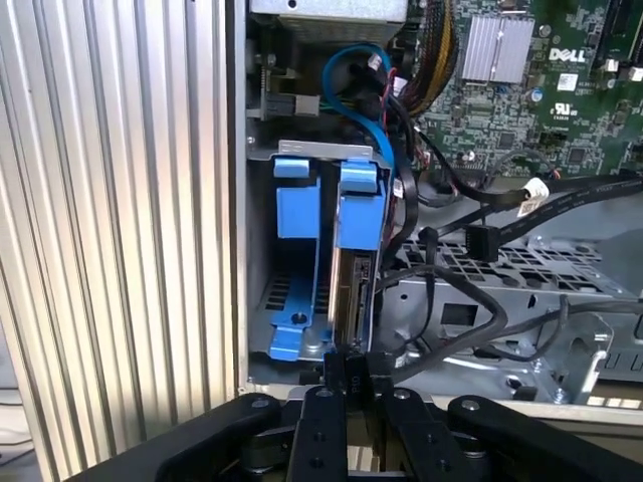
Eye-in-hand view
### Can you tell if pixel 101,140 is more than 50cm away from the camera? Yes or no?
No

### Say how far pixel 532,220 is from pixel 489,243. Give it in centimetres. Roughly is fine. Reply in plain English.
The Euclidean distance from pixel 532,220 to pixel 489,243 measures 3cm.

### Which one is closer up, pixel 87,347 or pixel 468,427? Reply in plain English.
From the camera's viewpoint, the closer of pixel 87,347 and pixel 468,427 is pixel 468,427.

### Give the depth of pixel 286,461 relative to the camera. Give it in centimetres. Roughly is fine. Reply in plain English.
As far as I can tell, pixel 286,461 is 10cm from the camera.

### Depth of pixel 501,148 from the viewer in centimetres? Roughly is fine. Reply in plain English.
Pixel 501,148 sits 31cm from the camera.

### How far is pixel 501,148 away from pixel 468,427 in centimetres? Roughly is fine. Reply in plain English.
distance from pixel 501,148 to pixel 468,427 is roughly 27cm

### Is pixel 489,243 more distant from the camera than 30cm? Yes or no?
No

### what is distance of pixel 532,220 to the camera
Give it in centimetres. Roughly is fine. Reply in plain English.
From the viewpoint of this photo, pixel 532,220 is 17cm away.

